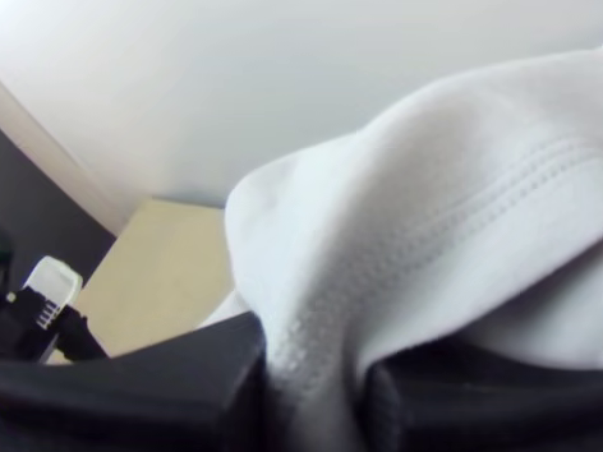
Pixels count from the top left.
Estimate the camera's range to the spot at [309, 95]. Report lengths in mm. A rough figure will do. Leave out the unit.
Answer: 448
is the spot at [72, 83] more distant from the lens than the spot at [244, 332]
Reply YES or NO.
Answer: YES
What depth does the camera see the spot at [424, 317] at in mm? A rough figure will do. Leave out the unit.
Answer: 68
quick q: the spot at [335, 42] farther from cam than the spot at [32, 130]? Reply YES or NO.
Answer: NO
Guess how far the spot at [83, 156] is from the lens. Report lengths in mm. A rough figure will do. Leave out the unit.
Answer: 1034
